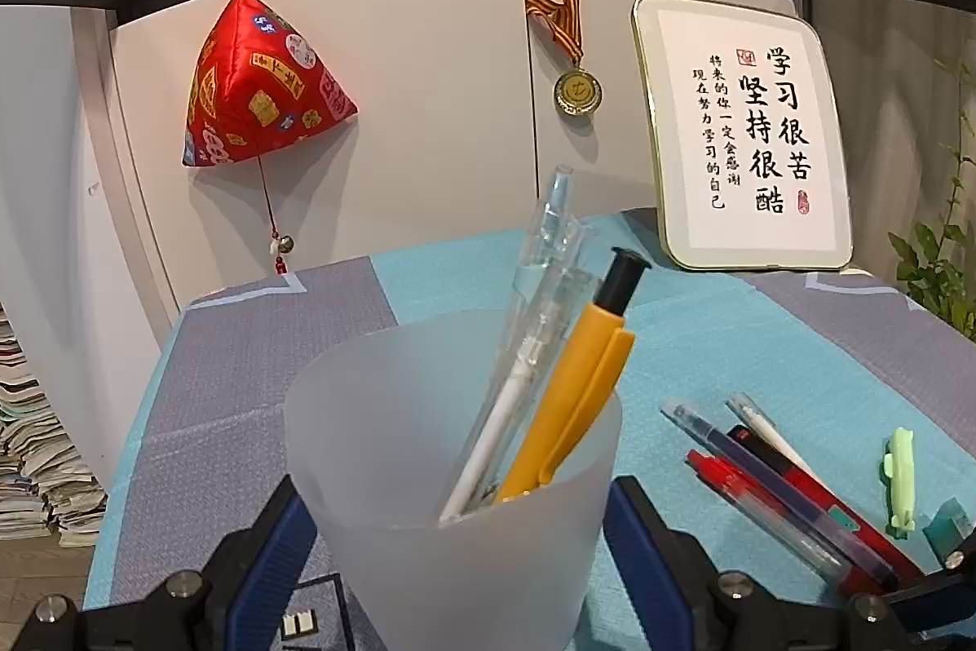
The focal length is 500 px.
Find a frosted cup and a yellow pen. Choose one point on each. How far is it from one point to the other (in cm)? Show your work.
Frosted cup: at (474, 600), depth ≈ 9.2 cm
Yellow pen: at (588, 369), depth ≈ 9.9 cm
Offset in the image plane ≈ 5.2 cm
Depth offset = 9.9 - 9.2 = 0.7 cm
Distance = sqrt(offset in the image plane^2 + depth offset^2) = sqrt(5.2^2 + 0.7^2) = 5.2 cm
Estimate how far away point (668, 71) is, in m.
0.330
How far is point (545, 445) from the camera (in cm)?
10.6
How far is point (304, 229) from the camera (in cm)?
60.0
